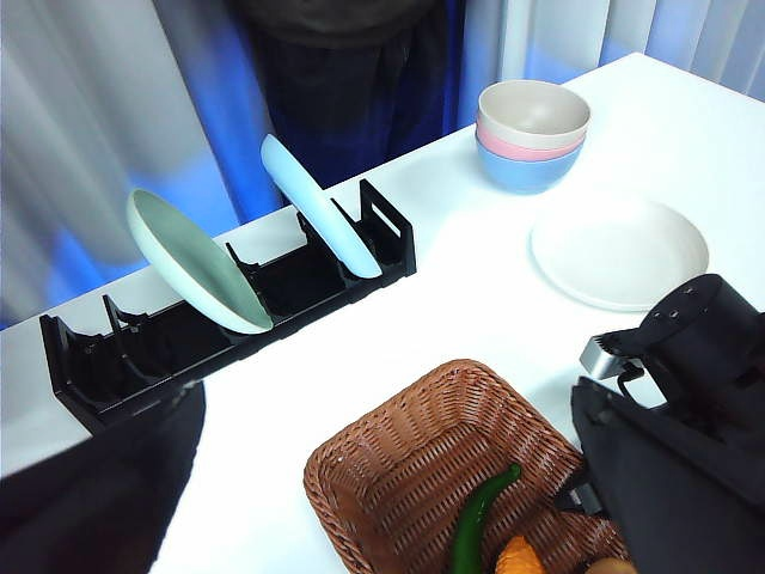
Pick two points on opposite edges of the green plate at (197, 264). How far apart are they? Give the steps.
Actual span ~ 18.5 cm
Edges: (127, 203), (268, 330)
Span in the image = sqrt((268 - 127)**2 + (330 - 203)**2) = 190 px
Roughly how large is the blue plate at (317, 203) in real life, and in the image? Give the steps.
Actual span ~ 19.1 cm
Edges: (263, 143), (374, 277)
Span in the image = sqrt((374 - 263)**2 + (277 - 143)**2) = 174 px
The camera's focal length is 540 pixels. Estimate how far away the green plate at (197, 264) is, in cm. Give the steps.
Distance from the camera = focal length * actual span / span in the image = 540 * 18.5 / 190 = 52.6 cm
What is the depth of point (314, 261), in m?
0.696
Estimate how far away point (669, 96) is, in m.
0.940
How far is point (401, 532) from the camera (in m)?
0.469
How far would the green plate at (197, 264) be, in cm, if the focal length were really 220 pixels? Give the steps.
Distance from the camera = focal length * actual span / span in the image = 220 * 18.5 / 190 = 21.4 cm
